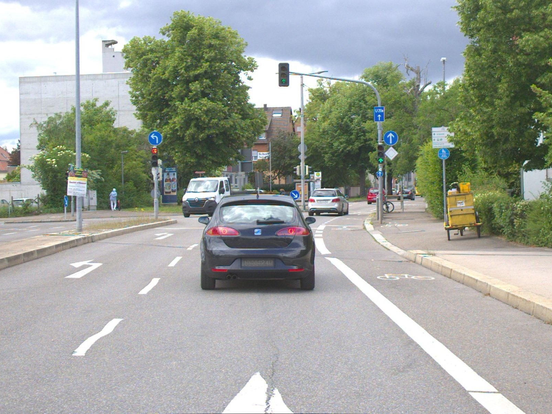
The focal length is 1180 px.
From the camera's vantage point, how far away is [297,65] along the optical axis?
48.9 meters

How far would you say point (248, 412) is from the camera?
8.26 metres

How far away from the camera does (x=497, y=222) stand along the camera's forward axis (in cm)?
3135

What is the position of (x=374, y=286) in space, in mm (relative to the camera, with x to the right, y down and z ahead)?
(1590, 1268, 19095)

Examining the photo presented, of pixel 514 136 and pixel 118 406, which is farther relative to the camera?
pixel 514 136

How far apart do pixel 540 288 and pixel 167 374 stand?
26.8 ft

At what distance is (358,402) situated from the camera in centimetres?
877

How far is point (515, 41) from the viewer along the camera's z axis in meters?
27.5

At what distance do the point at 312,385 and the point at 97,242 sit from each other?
23.1 metres

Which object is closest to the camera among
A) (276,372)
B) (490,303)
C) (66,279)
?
(276,372)

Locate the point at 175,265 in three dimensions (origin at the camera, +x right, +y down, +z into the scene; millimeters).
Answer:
(-2056, 1181, 24192)

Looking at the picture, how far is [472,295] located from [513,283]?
25.9 inches

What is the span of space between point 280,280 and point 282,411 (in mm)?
8459

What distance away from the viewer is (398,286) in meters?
19.1

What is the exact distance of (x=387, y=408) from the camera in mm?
8618

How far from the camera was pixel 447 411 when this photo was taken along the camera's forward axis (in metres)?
8.39

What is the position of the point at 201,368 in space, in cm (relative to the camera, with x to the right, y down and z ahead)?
(-65, 140, 1028)

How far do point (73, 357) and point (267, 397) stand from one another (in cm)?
256

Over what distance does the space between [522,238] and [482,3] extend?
18.9 ft

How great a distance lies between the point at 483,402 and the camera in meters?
8.84

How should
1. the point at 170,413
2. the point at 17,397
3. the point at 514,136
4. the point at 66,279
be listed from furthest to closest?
the point at 514,136
the point at 66,279
the point at 17,397
the point at 170,413

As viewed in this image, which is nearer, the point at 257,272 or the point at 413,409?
the point at 413,409
